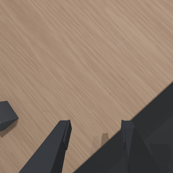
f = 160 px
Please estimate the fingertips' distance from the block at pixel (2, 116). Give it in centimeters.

20.6

